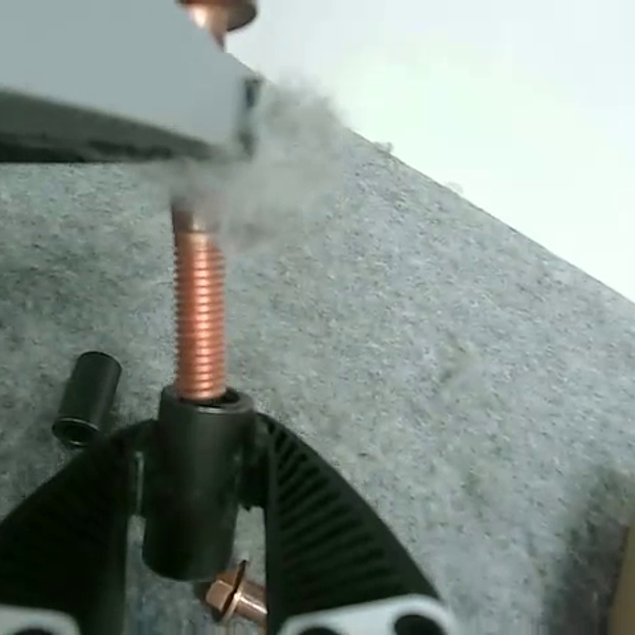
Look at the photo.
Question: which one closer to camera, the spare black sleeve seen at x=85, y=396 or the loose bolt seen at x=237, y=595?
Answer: the loose bolt

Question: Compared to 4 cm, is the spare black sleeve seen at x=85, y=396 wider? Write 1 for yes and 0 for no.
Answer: 0

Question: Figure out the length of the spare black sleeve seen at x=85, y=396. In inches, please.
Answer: roughly 1.5 in

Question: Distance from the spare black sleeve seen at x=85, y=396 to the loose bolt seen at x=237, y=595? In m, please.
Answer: roughly 0.084 m

